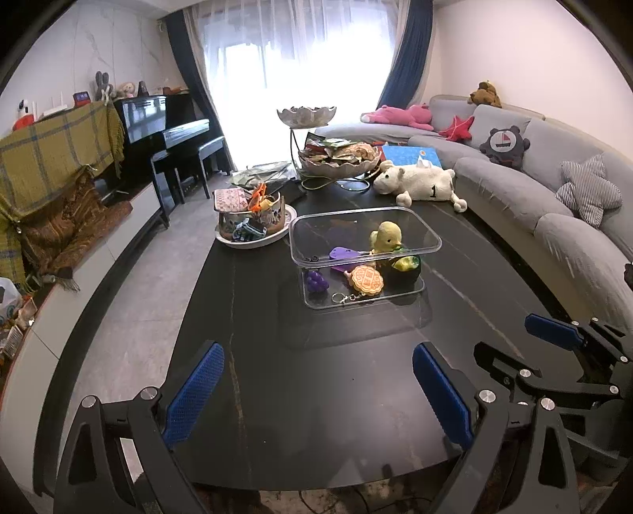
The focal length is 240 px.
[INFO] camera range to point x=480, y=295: 37.6 centimetres
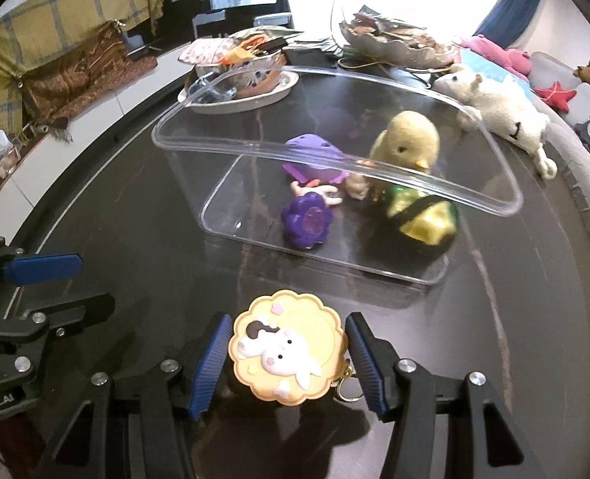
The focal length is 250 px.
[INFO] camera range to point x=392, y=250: 19.4 centimetres
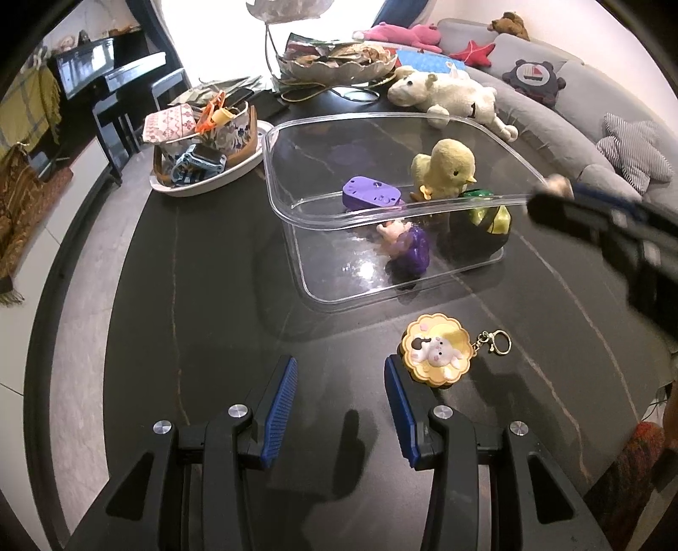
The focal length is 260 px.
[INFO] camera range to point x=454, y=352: 17.7 centimetres
